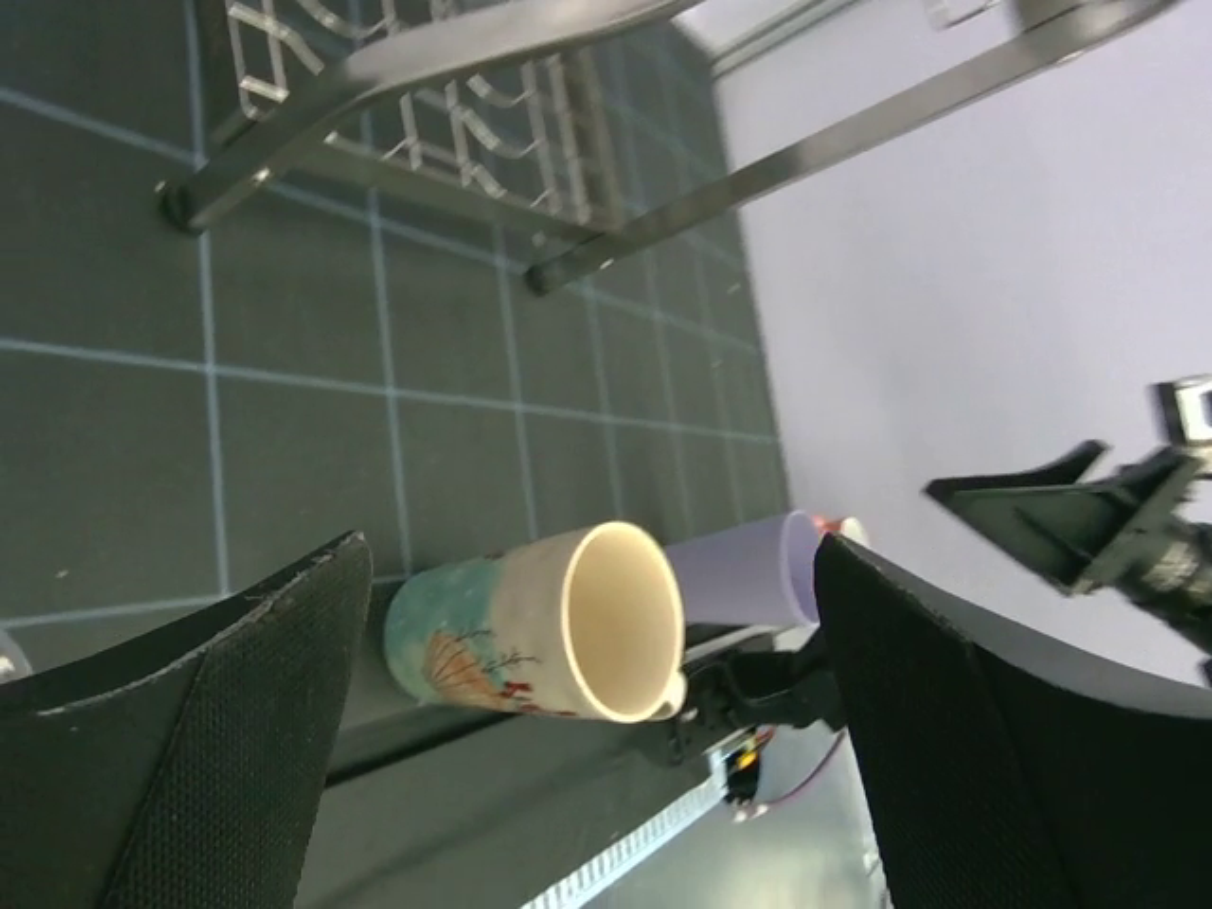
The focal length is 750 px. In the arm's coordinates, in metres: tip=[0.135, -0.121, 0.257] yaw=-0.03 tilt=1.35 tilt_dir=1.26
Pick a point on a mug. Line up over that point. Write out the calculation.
Mug: at (561, 625)
Going straight down, the gripper lands at: (107, 634)
Gap right in the image ≈ 0.124 m
Gap up in the image ≈ 0.005 m
Image right, in the arm's axes = (cos(yaw), sin(yaw)) = (cos(-0.03), sin(-0.03)) = (1.000, -0.030)
Image up, in the arm's axes = (-sin(yaw), cos(yaw)) = (0.030, 1.000)
Move = gap right · image right + gap up · image up = 0.124 · (1.000, -0.030) + 0.005 · (0.030, 1.000) = (0.124, 0.001) m
Goal = tip + move = (0.135, -0.121) + (0.124, 0.001) = (0.259, -0.120) m
Length of the move = √(0.124² + 0.001²) = 0.124 m
Lined up already (within 0.02 m)? 0.124 ≥ 0.02, so no
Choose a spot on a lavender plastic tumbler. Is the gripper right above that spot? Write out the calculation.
Lavender plastic tumbler: at (743, 576)
Going straight down, the gripper lands at: (107, 634)
Gap right in the image ≈ 0.372 m
Gap up in the image ≈ 0.066 m
Image right, in the arm's axes = (cos(yaw), sin(yaw)) = (cos(-0.03), sin(-0.03)) = (1.000, -0.030)
Image up, in the arm's axes = (-sin(yaw), cos(yaw)) = (0.030, 1.000)
Move = gap right · image right + gap up · image up = 0.372 · (1.000, -0.030) + 0.066 · (0.030, 1.000) = (0.374, 0.055) m
Goal = tip + move = (0.135, -0.121) + (0.374, 0.055) = (0.509, -0.066) m
Length of the move = √(0.374² + 0.055²) = 0.378 m
Lined up (within 0.02 m)? 0.378 ≥ 0.02, so no
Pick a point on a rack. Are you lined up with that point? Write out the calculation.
Rack: at (300, 103)
Going straight down, the gripper lands at: (107, 634)
Gap right in the image ≈ -0.011 m (measured in the arm's xy plane; from this camera angle, the point appears right of the landing spot)
Gap up in the image ≈ 0.193 m
Image right, in the arm's axes = (cos(yaw), sin(yaw)) = (cos(-0.03), sin(-0.03)) = (1.000, -0.030)
Image up, in the arm's axes = (-sin(yaw), cos(yaw)) = (0.030, 1.000)
Move = gap right · image right + gap up · image up = -0.011 · (1.000, -0.030) + 0.193 · (0.030, 1.000) = (-0.005, 0.193) m
Goal = tip + move = (0.135, -0.121) + (-0.005, 0.193) = (0.130, 0.072) m
Length of the move = √((-0.005)² + 0.193²) = 0.193 m
Lined up (within 0.02 m)? 0.193 ≥ 0.02, so no
